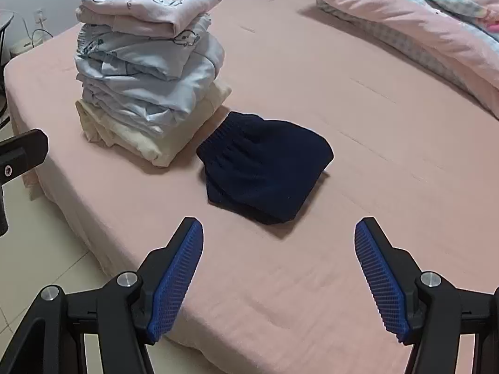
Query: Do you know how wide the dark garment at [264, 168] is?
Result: 14.3cm.
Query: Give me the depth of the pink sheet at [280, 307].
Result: 25.9cm.
